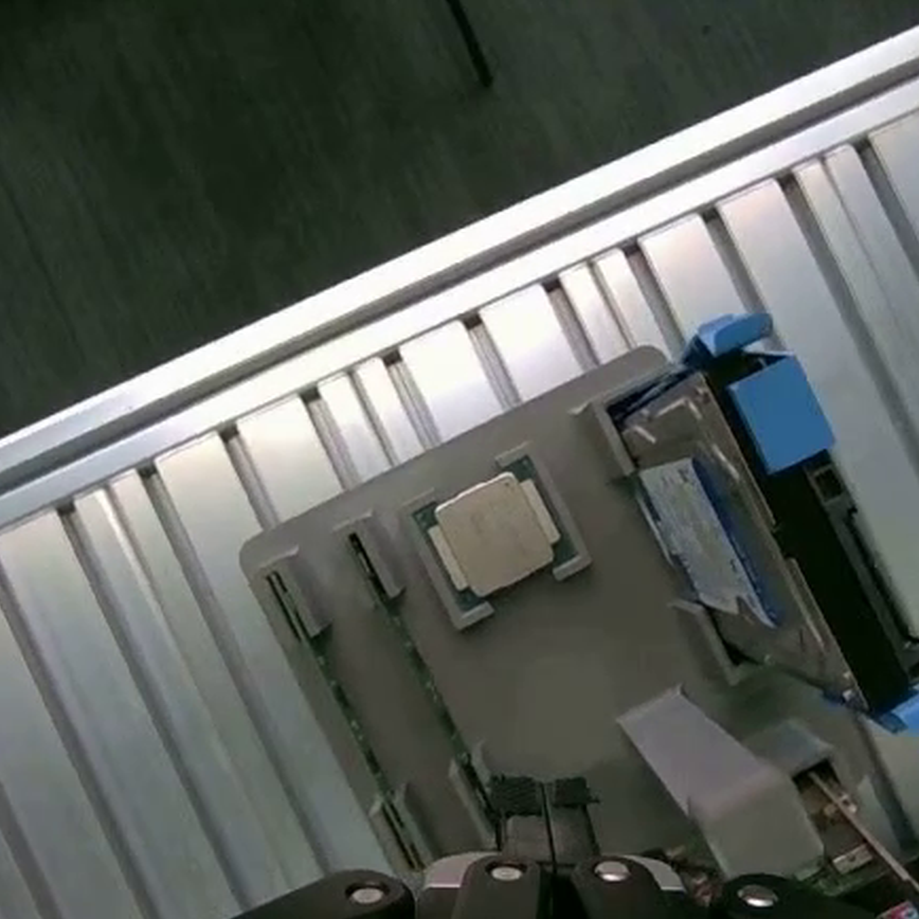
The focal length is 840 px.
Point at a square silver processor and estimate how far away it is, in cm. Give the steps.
Position in the image: (494, 534)
Endpoints: (443, 559), (546, 510)
Size in pixels = √((546 − 443)² + (559 − 510)²) = 114 px
Actual size ≈ 4.8 cm
Depth = focal length × actual size / size in pixels = 840 × 4.8 / 114 = 35.4 cm
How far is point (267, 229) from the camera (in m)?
1.222
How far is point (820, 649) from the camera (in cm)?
22.7
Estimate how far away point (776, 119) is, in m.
0.384
